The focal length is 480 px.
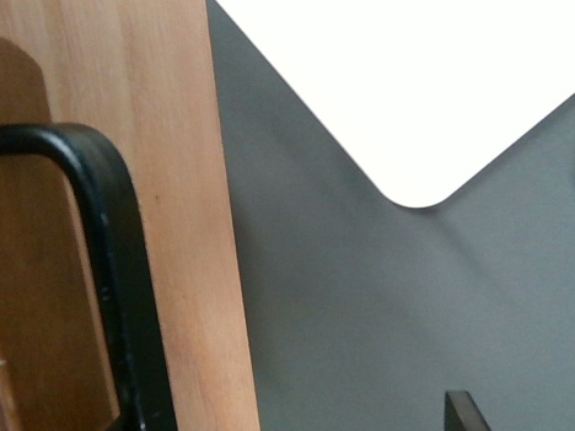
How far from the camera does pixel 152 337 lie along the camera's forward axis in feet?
0.39

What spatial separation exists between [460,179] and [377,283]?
10.5 cm

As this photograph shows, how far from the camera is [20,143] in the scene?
11.3 centimetres

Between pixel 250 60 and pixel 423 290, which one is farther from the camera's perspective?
pixel 250 60

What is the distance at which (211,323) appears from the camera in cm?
20.0

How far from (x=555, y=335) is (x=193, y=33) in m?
0.31

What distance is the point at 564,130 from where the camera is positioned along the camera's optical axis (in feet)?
0.98

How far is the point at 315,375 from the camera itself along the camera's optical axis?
1.373 ft

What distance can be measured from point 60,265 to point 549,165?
0.30 m

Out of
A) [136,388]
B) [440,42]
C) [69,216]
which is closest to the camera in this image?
[136,388]

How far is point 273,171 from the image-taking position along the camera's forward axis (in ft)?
1.30

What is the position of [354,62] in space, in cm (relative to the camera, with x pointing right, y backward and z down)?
(4.9, -34.7, -11.2)

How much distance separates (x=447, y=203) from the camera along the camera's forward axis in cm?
34.0

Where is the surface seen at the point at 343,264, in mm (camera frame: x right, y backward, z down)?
(46, -385, 40)

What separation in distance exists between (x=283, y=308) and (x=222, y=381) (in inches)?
8.48

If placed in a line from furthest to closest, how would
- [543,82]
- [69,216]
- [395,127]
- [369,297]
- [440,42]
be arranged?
1. [369,297]
2. [395,127]
3. [440,42]
4. [543,82]
5. [69,216]

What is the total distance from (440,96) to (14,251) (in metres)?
0.28

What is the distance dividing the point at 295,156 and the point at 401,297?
5.57 inches

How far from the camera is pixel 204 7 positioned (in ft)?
0.72

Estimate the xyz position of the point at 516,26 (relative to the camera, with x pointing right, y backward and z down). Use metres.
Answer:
(0.148, -0.298, -0.123)

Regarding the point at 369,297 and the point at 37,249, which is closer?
the point at 37,249

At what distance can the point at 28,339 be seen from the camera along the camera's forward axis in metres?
0.13

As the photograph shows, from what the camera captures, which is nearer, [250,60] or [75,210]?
[75,210]
